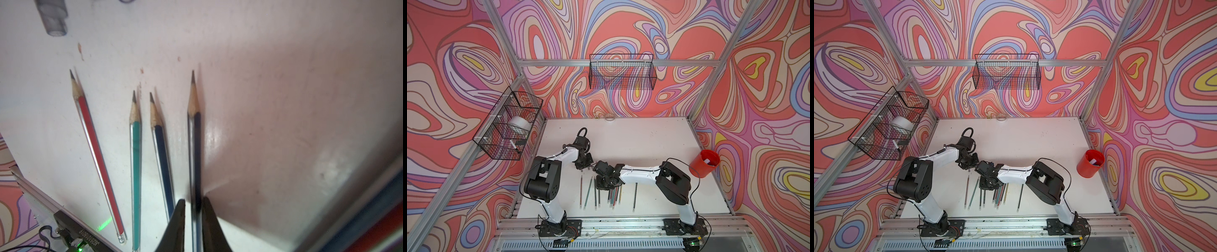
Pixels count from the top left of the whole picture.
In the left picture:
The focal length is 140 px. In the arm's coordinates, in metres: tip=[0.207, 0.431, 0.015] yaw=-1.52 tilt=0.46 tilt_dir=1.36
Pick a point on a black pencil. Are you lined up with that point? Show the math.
Black pencil: pixel (194, 148)
Where the gripper would land: (196, 206)
Offset right in the image ≈ -0.002 m
Offset up in the image ≈ 0.040 m
Image right, in the arm's axes = (cos(yaw), sin(yaw)) = (cos(-1.52), sin(-1.52)) = (0.051, -0.999)
Image up, in the arm's axes = (-sin(yaw), cos(yaw)) = (0.999, 0.051)
Move = offset right · image right + offset up · image up = -0.002 · (0.051, -0.999) + 0.040 · (0.999, 0.051) = (0.040, 0.004) m
Goal = tip + move = (0.207, 0.431) + (0.040, 0.004) = (0.247, 0.435) m
Length of the move = √(0.040² + 0.004²) = 0.040 m
Lined up (within 0.02 m)? 0.040 ≥ 0.02, so no
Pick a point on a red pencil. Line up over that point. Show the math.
Red pencil: pixel (96, 148)
Where the gripper would land: (196, 206)
Offset right in the image ≈ -0.103 m
Offset up in the image ≈ 0.015 m
Image right, in the arm's axes = (cos(yaw), sin(yaw)) = (cos(-1.52), sin(-1.52)) = (0.051, -0.999)
Image up, in the arm's axes = (-sin(yaw), cos(yaw)) = (0.999, 0.051)
Move = offset right · image right + offset up · image up = -0.103 · (0.051, -0.999) + 0.015 · (0.999, 0.051) = (0.010, 0.104) m
Goal = tip + move = (0.207, 0.431) + (0.010, 0.104) = (0.217, 0.535) m
Length of the move = √(0.010² + 0.104²) = 0.104 m
Lined up before the move (within 0.02 m)? 0.104 ≥ 0.02, so no
